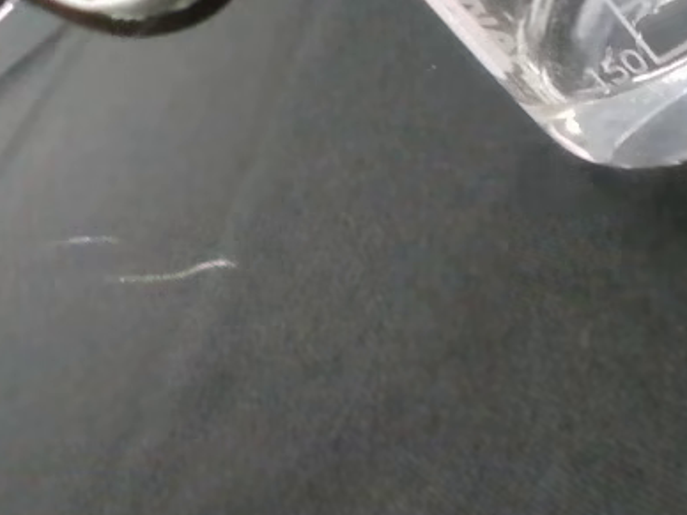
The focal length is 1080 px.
[request] What's the depth to point x=592, y=392?
[reply] 13.9 centimetres.
[request] how far away is point x=121, y=319 from the camera in this shot
[reply] 27.4 centimetres.
[request] Point x=565, y=510 is how far from the camera?
[reply] 12.9 centimetres.
[request] Compare the depth of point x=96, y=140 and point x=471, y=153. Which is farther?
[reply] Point x=96, y=140.
